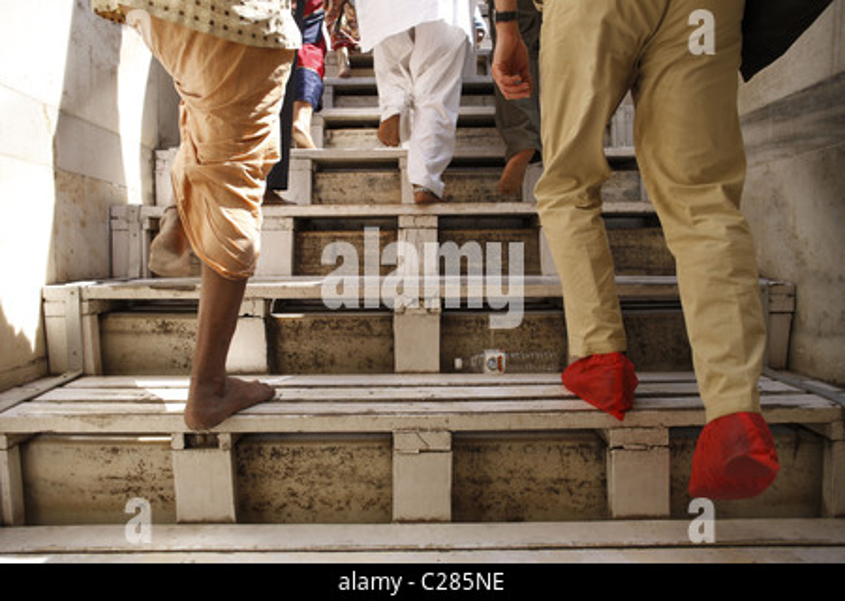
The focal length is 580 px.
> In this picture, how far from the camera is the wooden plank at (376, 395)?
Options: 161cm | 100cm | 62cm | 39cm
161cm
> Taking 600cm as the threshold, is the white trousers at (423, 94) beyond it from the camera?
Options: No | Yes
No
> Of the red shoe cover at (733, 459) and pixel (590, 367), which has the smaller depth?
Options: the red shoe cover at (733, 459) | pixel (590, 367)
the red shoe cover at (733, 459)
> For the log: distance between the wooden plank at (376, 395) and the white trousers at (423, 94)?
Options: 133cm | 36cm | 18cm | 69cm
133cm
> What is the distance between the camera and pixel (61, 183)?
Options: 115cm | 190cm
190cm
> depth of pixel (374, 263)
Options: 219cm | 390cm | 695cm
219cm
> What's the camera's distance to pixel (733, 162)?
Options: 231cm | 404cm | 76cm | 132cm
132cm
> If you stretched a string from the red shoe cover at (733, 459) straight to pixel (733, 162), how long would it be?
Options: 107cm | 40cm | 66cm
66cm
